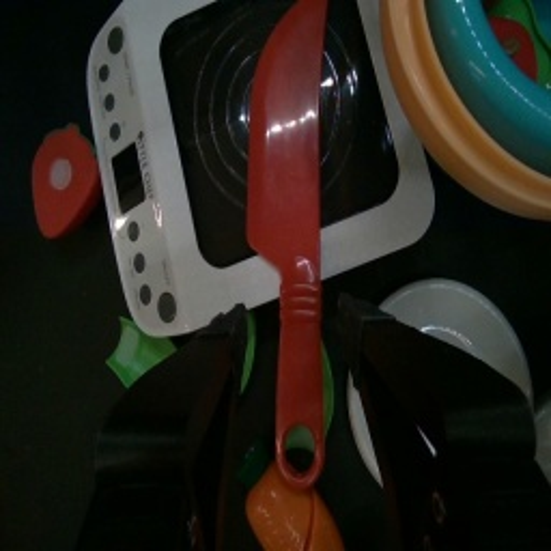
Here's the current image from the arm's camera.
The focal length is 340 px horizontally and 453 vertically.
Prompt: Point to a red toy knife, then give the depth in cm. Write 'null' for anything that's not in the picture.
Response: (285, 162), 18cm

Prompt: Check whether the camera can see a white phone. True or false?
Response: false

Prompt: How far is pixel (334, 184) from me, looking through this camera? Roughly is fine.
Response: Roughly 19cm.

